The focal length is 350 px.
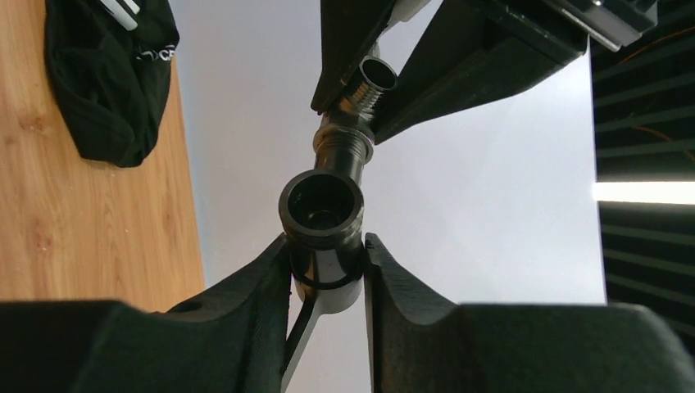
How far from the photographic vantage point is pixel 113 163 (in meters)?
0.372

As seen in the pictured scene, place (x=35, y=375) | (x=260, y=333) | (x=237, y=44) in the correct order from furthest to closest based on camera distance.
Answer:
1. (x=237, y=44)
2. (x=260, y=333)
3. (x=35, y=375)

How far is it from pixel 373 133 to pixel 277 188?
1.977 feet

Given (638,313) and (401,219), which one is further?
(401,219)

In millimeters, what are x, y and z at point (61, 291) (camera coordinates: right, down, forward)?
(-224, 77, 276)

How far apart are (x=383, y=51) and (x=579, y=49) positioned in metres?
0.719

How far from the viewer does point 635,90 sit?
1.858 metres

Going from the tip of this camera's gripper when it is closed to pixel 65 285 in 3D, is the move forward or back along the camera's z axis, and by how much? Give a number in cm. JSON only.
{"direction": "forward", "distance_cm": 13.2}

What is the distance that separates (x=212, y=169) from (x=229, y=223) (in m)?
0.114

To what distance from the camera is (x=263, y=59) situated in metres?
0.713

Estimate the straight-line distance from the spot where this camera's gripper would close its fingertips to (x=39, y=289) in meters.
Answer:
0.245

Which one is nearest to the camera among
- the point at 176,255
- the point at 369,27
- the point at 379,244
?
the point at 369,27

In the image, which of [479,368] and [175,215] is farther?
[175,215]

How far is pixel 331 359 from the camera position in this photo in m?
0.759

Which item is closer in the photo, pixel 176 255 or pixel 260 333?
pixel 260 333

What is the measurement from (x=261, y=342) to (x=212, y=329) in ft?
0.104

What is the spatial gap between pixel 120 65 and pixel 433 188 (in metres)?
0.617

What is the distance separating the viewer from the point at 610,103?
78.78 inches

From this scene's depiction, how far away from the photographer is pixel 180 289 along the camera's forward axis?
1.809 ft

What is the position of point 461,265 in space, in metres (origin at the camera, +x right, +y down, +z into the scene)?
(0.266, 0.163, 0.803)

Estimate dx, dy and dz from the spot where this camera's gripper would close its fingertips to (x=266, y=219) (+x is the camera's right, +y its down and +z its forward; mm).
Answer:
(-153, 33, 576)

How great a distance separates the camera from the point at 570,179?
2.757ft

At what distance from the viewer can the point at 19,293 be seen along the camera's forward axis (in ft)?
0.772

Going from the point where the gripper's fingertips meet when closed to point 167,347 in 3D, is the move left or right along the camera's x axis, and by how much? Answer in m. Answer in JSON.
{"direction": "left", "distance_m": 0.017}

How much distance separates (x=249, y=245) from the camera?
720mm

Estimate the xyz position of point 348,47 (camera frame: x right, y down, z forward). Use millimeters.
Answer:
(1, -47, 112)

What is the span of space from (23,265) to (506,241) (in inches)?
32.93
